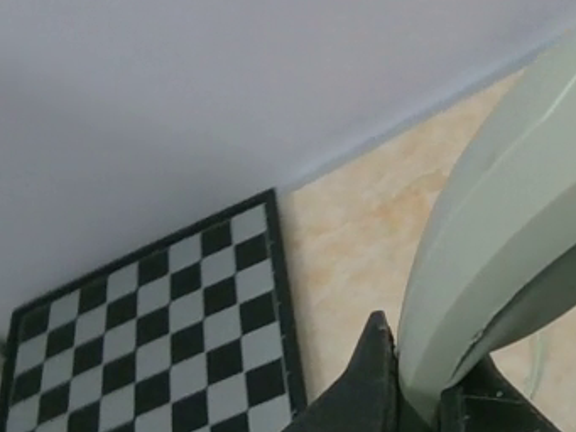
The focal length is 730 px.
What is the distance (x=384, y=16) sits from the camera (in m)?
0.68

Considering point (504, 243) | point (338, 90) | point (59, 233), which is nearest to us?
point (504, 243)

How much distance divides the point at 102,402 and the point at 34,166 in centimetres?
22.6

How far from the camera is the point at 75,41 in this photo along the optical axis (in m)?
0.65

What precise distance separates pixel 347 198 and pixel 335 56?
13.5 cm

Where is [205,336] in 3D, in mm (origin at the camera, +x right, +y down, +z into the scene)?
(-70, 107, 669)

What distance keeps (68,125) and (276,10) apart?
0.21 m

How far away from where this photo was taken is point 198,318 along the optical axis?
0.69m

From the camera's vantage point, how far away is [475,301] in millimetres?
90

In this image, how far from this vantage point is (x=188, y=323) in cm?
69.0

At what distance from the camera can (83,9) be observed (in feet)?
2.08

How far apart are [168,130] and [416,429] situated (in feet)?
2.10

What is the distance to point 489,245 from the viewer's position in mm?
86

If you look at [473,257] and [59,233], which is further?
[59,233]

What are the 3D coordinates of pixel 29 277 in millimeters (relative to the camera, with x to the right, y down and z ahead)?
(-260, 64, 814)

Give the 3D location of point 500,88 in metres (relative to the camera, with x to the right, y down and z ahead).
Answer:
(0.210, -0.126, 0.697)

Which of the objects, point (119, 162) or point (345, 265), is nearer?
point (345, 265)

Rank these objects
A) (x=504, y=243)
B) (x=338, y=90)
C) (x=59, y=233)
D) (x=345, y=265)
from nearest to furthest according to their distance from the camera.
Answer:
(x=504, y=243)
(x=345, y=265)
(x=338, y=90)
(x=59, y=233)

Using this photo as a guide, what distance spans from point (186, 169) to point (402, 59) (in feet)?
0.79

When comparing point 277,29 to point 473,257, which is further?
point 277,29

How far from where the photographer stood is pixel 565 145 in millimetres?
79

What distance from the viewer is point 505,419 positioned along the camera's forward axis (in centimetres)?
8.6
